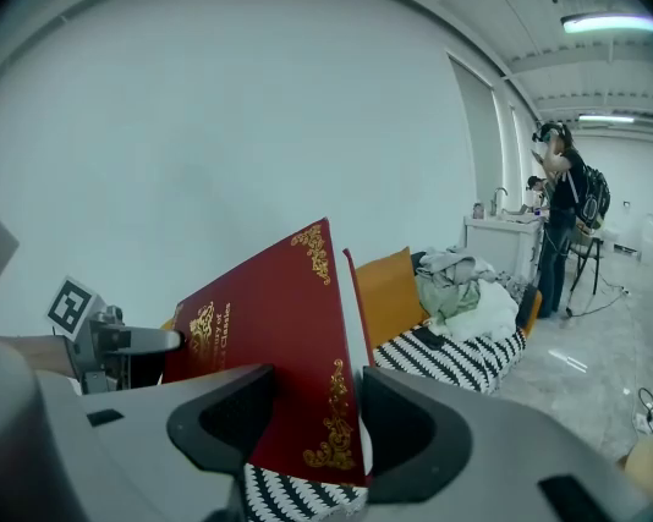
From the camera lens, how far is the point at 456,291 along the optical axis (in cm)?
75.1

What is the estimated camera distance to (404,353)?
2.225 feet

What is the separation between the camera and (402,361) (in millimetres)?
644

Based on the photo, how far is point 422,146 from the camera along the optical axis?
0.96 m

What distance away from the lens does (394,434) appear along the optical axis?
0.06 meters

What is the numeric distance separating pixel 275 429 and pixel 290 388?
33 mm

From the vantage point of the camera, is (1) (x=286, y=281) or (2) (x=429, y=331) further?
(2) (x=429, y=331)

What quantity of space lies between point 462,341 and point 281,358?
2.807ft

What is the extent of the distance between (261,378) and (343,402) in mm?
47

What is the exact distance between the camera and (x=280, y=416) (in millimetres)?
92

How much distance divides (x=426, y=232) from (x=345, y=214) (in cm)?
57.2

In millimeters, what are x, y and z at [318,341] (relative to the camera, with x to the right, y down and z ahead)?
(-5, 48, 104)

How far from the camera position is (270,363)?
10.8 cm

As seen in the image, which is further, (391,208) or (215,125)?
(391,208)

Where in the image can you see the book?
[259,333]

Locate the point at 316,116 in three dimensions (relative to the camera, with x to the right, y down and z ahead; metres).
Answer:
(-0.043, -0.647, 0.724)

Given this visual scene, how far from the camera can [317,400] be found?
0.294 ft

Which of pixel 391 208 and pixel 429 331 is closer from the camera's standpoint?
pixel 429 331
